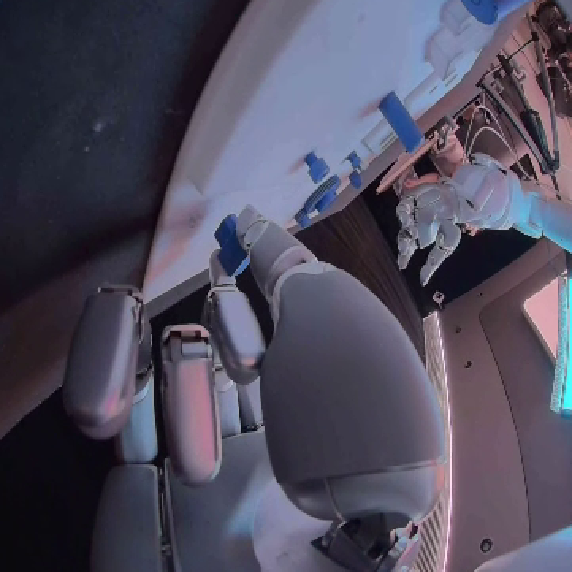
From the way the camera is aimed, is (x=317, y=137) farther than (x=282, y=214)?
No

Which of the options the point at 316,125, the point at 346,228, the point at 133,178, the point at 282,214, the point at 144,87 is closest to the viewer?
the point at 144,87

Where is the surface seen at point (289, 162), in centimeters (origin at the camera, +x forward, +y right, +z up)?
(11.9, 0.2, 5.8)

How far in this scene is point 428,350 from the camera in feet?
7.32

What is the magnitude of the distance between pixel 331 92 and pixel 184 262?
139 millimetres

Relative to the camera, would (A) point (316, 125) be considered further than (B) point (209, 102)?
Yes

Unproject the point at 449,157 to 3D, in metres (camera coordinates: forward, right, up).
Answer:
(1.411, 1.387, 0.891)

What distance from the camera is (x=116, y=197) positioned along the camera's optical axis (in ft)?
0.22

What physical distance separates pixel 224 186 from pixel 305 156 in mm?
60

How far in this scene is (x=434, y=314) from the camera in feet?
8.04

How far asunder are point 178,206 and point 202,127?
0.04m

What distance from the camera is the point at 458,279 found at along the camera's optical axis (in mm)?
2300

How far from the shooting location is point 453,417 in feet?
4.38

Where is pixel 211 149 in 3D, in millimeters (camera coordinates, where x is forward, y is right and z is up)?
(73, -28, 42)

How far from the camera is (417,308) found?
102.03 inches

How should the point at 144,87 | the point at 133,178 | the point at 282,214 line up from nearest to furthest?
the point at 144,87
the point at 133,178
the point at 282,214

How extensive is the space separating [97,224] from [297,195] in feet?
0.66

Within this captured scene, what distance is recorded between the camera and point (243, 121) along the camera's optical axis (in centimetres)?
6.6

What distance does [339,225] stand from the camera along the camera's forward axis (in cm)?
175.5

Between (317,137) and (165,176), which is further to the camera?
(317,137)

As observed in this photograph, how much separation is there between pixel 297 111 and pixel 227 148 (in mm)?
34

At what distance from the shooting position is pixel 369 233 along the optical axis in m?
2.23

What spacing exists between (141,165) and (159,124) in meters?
0.02
